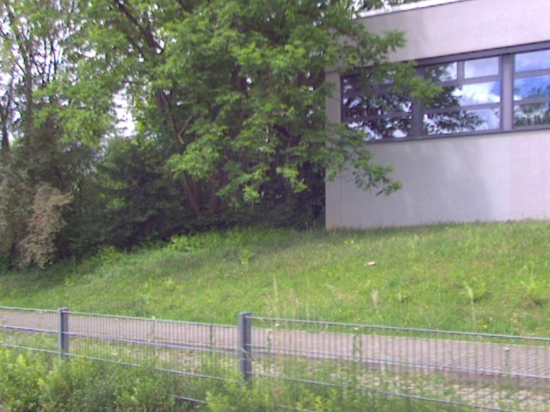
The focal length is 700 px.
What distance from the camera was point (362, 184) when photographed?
83.3ft

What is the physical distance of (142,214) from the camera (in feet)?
82.0

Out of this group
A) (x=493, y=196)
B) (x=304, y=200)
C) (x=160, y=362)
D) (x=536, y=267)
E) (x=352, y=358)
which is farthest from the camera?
(x=304, y=200)

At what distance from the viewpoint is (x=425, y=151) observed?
24.3m

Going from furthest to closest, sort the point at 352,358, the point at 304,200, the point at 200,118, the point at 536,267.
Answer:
the point at 304,200 → the point at 200,118 → the point at 536,267 → the point at 352,358

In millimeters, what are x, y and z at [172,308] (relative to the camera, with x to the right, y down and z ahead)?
(-2416, 2348, 16502)

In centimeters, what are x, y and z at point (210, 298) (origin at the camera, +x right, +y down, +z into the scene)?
(-154, 216, 1664)

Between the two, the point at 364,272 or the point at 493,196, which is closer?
the point at 364,272

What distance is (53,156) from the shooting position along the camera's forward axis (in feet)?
81.6

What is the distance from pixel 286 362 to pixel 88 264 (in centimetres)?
1536

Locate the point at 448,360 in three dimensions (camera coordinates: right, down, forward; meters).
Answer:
(2.13, 1.85, 8.55)

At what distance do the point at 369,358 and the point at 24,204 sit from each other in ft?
54.3

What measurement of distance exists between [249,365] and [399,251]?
291 inches

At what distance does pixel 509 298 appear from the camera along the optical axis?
489 inches

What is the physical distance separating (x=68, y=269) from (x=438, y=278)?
15.3 metres

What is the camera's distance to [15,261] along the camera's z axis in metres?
26.6

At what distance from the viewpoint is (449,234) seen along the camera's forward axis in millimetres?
17970

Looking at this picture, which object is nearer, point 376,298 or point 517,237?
point 376,298

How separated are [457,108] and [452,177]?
7.49ft

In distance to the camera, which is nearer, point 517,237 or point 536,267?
point 536,267

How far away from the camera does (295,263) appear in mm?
17694

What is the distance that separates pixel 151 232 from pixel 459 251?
12940 mm

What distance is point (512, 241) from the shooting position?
1560cm
